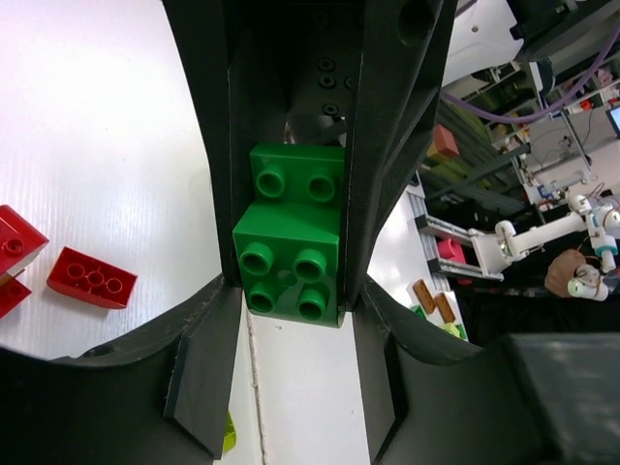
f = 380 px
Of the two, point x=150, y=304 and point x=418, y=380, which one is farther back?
Point x=150, y=304.
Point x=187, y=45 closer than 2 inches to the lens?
No.
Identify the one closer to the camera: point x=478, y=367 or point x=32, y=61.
Point x=478, y=367.
